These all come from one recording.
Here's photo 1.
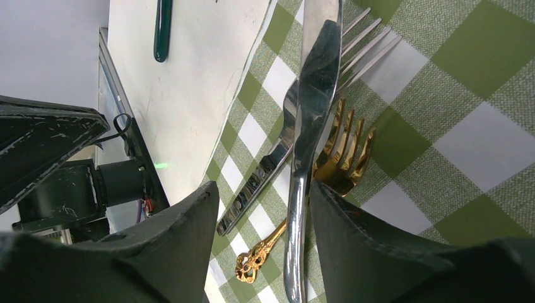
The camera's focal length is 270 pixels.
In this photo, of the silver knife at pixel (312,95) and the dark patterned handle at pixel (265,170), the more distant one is the dark patterned handle.
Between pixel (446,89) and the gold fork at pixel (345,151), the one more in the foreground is pixel (446,89).
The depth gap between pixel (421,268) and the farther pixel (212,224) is 8.4 cm.
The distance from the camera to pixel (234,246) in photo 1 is 25.3 cm.
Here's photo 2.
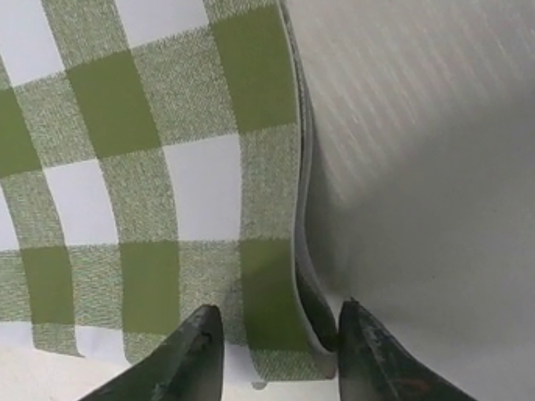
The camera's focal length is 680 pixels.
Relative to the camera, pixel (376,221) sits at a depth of 13.8 cm.
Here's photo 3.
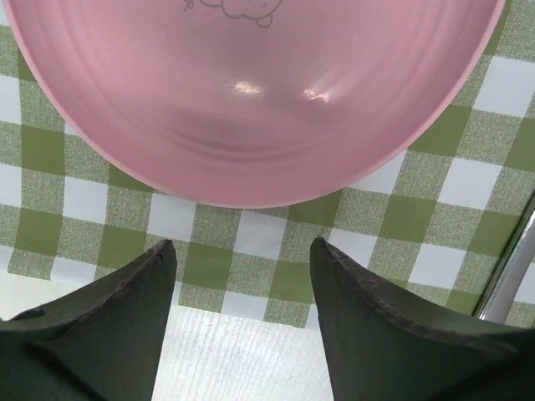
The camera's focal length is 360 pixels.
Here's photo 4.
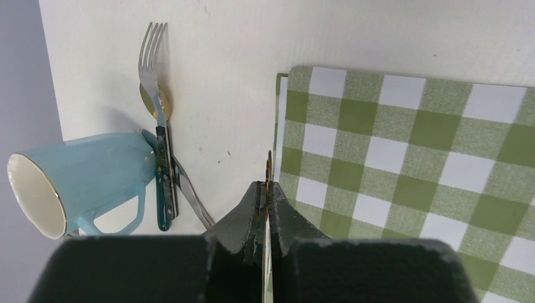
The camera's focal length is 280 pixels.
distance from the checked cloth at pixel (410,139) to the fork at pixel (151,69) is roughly 23.6 cm
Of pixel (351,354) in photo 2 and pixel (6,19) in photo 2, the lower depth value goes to pixel (351,354) in photo 2.
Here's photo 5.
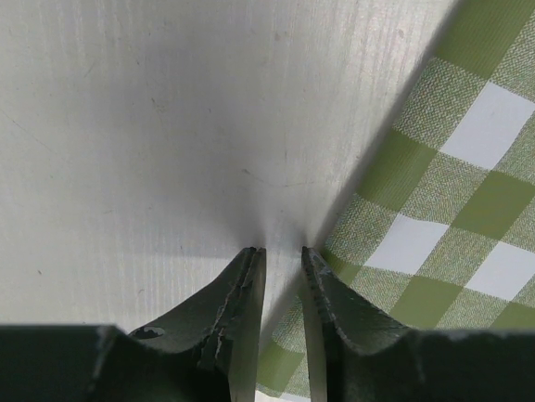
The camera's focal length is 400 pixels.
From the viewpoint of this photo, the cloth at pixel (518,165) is 14.4 cm away.
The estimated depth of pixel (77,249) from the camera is 15.6 cm.
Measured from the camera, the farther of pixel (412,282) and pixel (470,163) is pixel (412,282).
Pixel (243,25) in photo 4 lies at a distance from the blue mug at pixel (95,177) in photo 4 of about 18.4 cm.
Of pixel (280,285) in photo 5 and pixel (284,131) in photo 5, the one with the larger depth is pixel (280,285) in photo 5.
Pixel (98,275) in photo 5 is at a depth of 16.2 cm.
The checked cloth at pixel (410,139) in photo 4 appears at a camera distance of 18.2 cm.
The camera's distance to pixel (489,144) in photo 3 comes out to 18.2 cm.
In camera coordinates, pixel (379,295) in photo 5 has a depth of 17.0 cm.
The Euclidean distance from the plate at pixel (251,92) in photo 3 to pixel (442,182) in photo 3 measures 10.7 cm.
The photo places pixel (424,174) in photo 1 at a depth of 11.7 cm.
